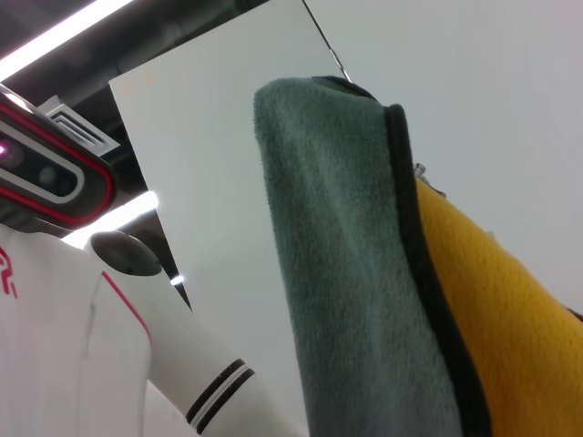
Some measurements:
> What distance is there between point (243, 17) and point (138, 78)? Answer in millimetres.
I get 218 mm.
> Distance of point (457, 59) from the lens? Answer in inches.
I'd say 33.9 in.
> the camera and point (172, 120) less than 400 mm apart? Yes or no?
No
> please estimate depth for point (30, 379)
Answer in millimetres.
I'd estimate 274 mm.
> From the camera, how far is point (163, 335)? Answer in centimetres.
That's 45.6 cm.
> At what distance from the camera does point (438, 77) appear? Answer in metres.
Somewhere near 0.860 m.
